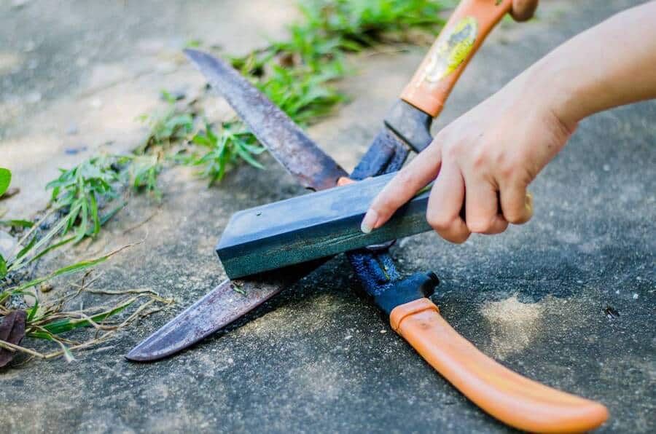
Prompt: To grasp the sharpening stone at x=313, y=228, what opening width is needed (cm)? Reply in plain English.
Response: A gripper closing on the sharpening stone at x=313, y=228 needs an opening of about 4.6 centimetres.

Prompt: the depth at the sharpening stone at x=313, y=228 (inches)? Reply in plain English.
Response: From the viewpoint of this photo, the sharpening stone at x=313, y=228 is 27.7 inches away.

